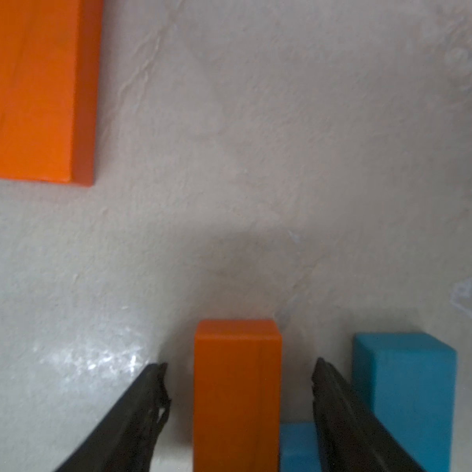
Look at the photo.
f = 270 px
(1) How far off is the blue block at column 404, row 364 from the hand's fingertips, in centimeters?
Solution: 5.6
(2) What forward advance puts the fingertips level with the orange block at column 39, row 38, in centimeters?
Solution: 3.1
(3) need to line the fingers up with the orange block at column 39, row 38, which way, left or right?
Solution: left
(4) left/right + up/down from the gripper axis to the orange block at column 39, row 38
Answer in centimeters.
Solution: 6.0 left / 10.1 up
